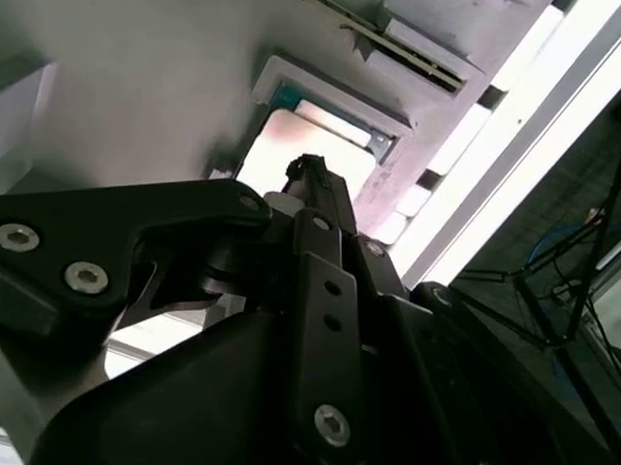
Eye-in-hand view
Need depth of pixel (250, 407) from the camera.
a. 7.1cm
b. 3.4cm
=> a.
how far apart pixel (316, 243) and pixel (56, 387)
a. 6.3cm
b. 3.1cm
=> a.
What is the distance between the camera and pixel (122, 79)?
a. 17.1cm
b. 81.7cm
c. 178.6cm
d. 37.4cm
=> a.
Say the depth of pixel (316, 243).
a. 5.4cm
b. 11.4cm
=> b.
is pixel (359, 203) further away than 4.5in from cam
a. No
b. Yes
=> b.
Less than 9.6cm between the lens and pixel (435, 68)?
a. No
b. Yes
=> a.
